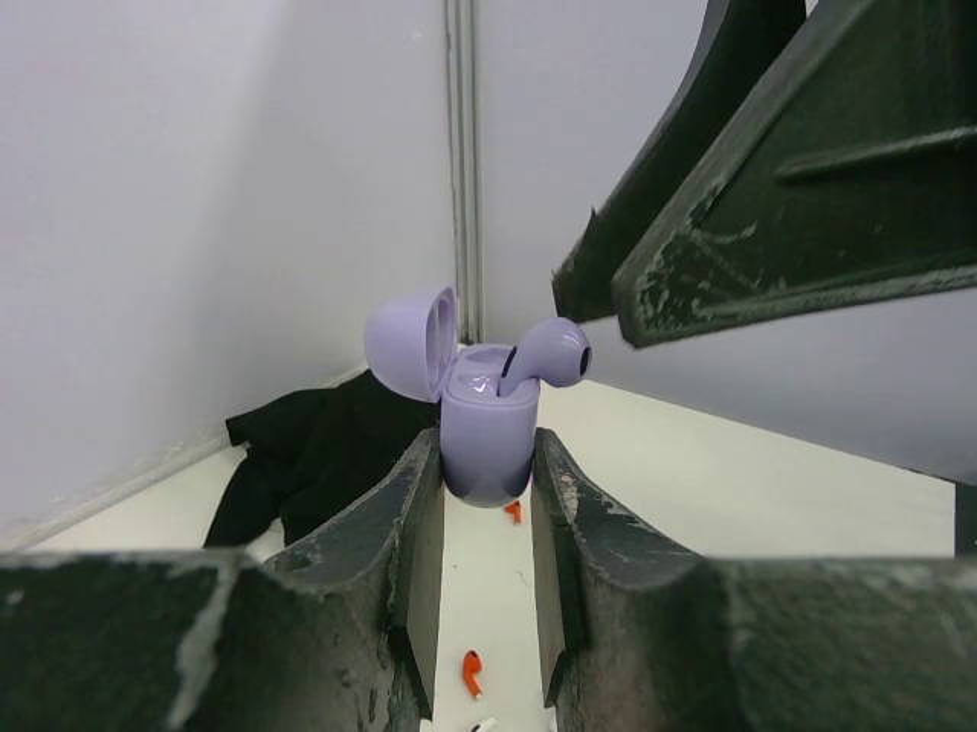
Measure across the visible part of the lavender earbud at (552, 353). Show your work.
Physical size ≈ 1.8 cm
Edges: (506, 361), (589, 347)
Size in pixels = √((589 − 506)² + (361 − 347)²) = 84 px
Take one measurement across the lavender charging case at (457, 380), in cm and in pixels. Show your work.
Physical size ≈ 4.7 cm
Edges: (403, 297), (526, 485)
Size in pixels = √((526 − 403)² + (485 − 297)²) = 225 px
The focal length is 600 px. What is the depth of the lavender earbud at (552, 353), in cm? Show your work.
Distance = focal length × physical size / size in pixels = 600 × 1.8 / 84 = 12.9 cm
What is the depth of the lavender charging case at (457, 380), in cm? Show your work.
Distance = focal length × physical size / size in pixels = 600 × 4.7 / 225 = 12.5 cm
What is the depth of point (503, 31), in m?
0.810
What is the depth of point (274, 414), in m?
0.637
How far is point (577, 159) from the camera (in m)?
0.816
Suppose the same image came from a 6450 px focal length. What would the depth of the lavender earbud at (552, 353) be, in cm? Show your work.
Distance = focal length × physical size / size in pixels = 6450 × 1.8 / 84 = 138.2 cm
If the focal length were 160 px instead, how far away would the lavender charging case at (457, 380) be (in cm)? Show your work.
Distance = focal length × physical size / size in pixels = 160 × 4.7 / 225 = 3.3 cm
